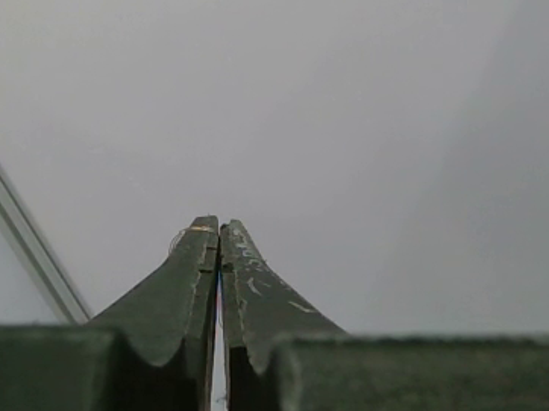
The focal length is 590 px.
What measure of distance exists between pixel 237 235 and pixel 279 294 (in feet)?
0.114

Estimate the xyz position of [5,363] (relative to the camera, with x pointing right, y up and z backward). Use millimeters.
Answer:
(-15, -9, -33)

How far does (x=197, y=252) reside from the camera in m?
0.114

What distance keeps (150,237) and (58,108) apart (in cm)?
20.3

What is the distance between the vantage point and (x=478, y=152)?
30.06 inches

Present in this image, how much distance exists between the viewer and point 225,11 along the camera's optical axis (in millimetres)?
696

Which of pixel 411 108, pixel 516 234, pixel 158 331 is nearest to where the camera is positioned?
pixel 158 331

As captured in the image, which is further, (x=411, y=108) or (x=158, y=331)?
(x=411, y=108)

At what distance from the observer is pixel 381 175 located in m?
0.764

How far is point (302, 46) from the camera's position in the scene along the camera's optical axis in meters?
0.714

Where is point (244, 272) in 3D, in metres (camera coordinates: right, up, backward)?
(-0.005, -0.011, -0.104)

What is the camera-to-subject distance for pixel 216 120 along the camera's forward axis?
0.733 meters

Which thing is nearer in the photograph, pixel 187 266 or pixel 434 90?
pixel 187 266

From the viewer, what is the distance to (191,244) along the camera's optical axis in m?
0.119

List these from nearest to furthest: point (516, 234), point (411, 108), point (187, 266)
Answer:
point (187, 266) < point (411, 108) < point (516, 234)

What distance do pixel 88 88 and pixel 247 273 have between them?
670 millimetres

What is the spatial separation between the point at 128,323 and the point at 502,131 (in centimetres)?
75.1

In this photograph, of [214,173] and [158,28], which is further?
[214,173]

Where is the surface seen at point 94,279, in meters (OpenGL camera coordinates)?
(-0.240, -0.099, -0.784)

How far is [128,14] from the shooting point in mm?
691

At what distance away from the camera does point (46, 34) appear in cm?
69.2
